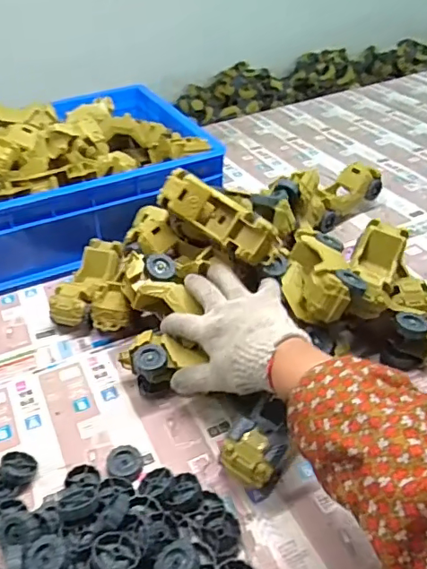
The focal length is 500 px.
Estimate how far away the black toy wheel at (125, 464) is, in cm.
53.6
